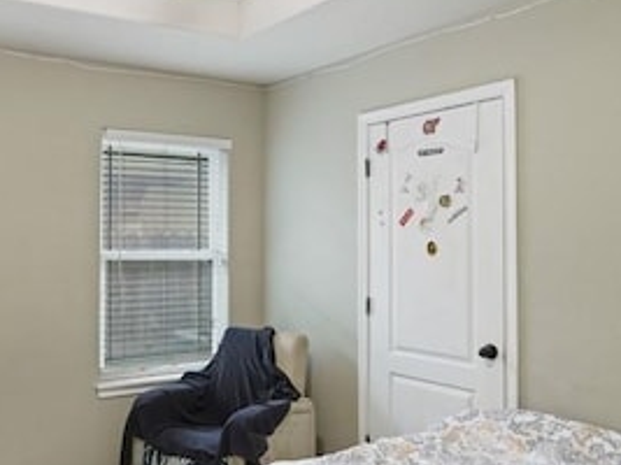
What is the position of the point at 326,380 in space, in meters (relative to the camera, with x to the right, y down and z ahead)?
(0.06, 0.87, 4.13)

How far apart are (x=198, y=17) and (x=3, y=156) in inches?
49.3

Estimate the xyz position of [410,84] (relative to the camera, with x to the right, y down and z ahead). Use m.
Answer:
(0.47, -0.75, 3.73)

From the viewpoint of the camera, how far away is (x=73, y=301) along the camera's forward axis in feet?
11.9

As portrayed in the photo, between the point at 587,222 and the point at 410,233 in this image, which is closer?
the point at 587,222

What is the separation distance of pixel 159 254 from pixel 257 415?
122 centimetres

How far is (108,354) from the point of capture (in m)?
3.87

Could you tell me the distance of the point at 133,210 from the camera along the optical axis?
13.2 feet

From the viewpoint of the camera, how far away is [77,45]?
341cm

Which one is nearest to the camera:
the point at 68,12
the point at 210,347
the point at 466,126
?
the point at 68,12

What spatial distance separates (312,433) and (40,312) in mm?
1639

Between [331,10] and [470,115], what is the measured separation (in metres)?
0.82

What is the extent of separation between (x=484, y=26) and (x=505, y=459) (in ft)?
6.29

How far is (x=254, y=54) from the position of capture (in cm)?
384

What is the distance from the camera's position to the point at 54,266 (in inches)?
140

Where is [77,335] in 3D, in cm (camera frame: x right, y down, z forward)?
(-131, 59, 365)

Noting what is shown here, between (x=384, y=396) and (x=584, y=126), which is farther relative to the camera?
(x=384, y=396)

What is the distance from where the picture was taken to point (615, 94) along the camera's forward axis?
304 centimetres

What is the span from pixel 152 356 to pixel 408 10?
7.80 feet

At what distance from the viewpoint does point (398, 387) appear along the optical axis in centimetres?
374

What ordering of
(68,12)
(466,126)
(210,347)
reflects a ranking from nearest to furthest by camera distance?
(68,12), (466,126), (210,347)

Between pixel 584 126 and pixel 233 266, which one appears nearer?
pixel 584 126

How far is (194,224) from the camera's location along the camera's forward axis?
4.34 meters
